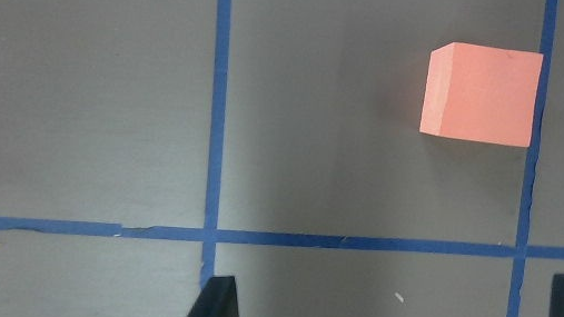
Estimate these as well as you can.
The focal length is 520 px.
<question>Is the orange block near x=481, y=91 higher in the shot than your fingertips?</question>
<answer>Yes.</answer>
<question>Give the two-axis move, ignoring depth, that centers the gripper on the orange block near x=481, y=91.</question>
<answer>For a straight-on approach to the orange block near x=481, y=91, shift the end effector 2.6in right and 1.8in up.</answer>
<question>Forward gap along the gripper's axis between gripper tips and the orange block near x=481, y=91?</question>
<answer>The orange block near x=481, y=91 lies ahead of the gripper tips, along the gripper axis, by 7.4in.</answer>
